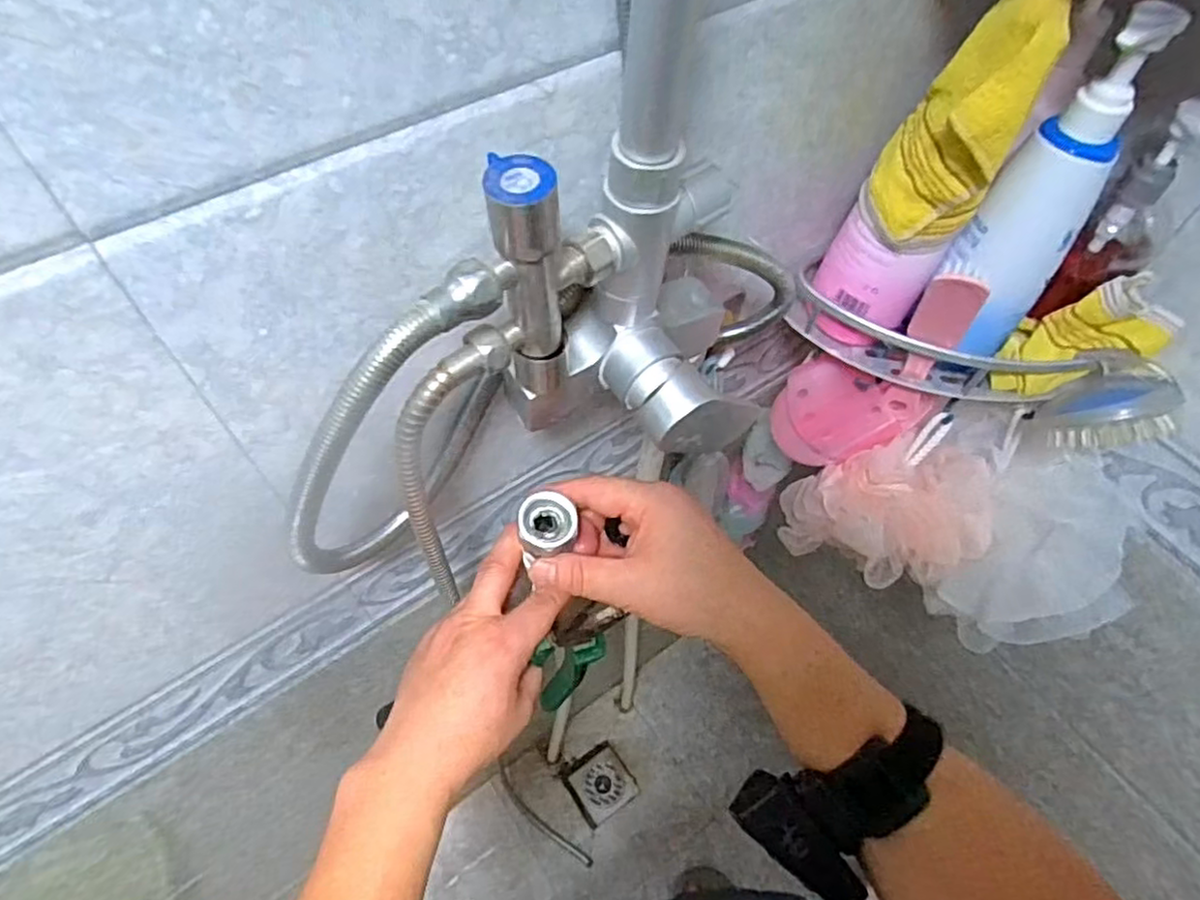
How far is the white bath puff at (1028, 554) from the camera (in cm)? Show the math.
Opposite edges: (923, 596), (1128, 596)
Real size ≈ 16.0 cm
Apparent size = 1128 - 923 = 205 px
Focal length ≈ 700 px
Distance = focal length × real size / apparent size = 700 × 16.0 / 205 = 54.6 cm
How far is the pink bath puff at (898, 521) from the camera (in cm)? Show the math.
Opposite edges: (789, 552), (992, 470)
Real size ≈ 18.1 cm
Apparent size = √((992 - 789)² + (552 - 470)²) = 219 px
Distance = focal length × real size / apparent size = 700 × 18.1 / 219 = 57.9 cm
